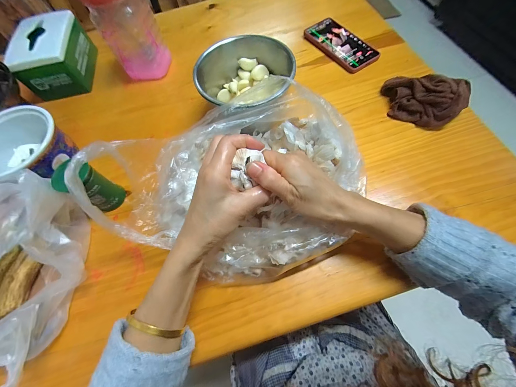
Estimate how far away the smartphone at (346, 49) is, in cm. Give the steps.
Opposite edges: (312, 25), (368, 65)
Physical span parallel to the image plane ≈ 14.6 cm
Span in pixels = √((368 − 312)² + (65 − 25)²) = 69 px
Focal length ≈ 220 px
Distance from the camera = focal length × physical span / span in pixels = 220 × 14.6 / 69 = 46.6 cm
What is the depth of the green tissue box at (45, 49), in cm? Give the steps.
Opposite edges: (4, 55), (97, 55)
Physical span parallel to the image plane ≈ 19.5 cm
Span in pixels = 97 − 4 = 93 px
Distance from the camera = focal length × physical span / span in pixels = 220 × 19.5 / 93 = 46.1 cm
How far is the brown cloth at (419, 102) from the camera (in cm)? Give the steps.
Opposite edges: (380, 93), (471, 93)
Physical span parallel to the image plane ≈ 15.5 cm
Span in pixels = 471 − 380 = 91 px
Distance from the camera = focal length × physical span / span in pixels = 220 × 15.5 / 91 = 37.5 cm
